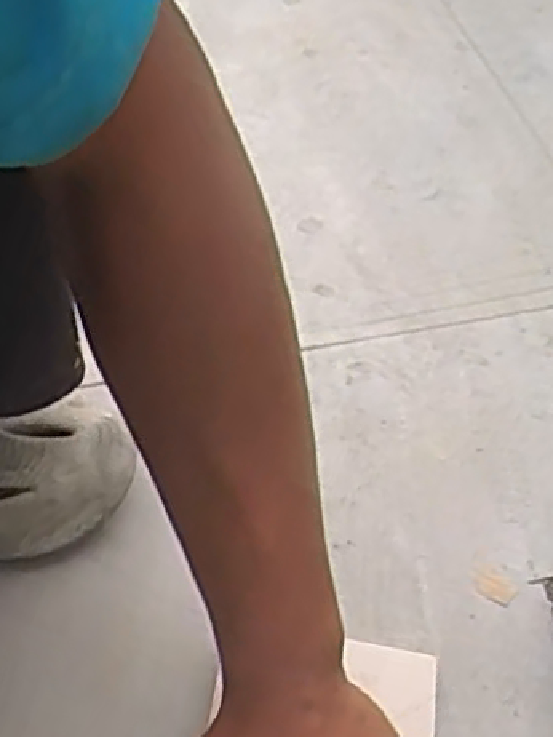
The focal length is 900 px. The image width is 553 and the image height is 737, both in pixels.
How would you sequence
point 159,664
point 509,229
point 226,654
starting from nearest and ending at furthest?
point 226,654 → point 159,664 → point 509,229

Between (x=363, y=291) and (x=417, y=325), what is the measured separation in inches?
1.95

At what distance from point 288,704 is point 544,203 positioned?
0.513m

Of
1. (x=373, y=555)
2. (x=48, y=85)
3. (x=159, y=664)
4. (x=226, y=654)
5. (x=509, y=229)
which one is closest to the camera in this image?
(x=48, y=85)

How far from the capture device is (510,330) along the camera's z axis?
0.634 meters

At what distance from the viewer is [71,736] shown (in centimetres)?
43.5

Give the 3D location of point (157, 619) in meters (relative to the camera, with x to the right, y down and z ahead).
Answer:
(-0.065, 0.136, 0.474)

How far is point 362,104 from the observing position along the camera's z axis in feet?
2.618

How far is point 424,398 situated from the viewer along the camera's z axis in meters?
0.592

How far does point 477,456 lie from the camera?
56.2cm

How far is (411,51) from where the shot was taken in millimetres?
852

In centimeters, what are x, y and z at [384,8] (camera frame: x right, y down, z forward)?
(10.5, -33.9, 91.4)

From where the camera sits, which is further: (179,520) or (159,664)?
(159,664)

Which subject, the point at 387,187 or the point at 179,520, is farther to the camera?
the point at 387,187

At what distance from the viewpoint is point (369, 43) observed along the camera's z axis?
85.5 centimetres

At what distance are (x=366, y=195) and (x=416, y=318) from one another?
13.0 centimetres

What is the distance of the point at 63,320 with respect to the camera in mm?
408

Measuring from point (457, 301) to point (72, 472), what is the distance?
30.9cm

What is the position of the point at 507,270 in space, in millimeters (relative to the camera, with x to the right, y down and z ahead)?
(169, -69, 665)

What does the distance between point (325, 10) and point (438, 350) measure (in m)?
0.429

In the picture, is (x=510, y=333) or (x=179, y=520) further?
(x=510, y=333)

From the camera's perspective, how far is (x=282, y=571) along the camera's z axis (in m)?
0.324

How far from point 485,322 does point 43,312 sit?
0.345 meters
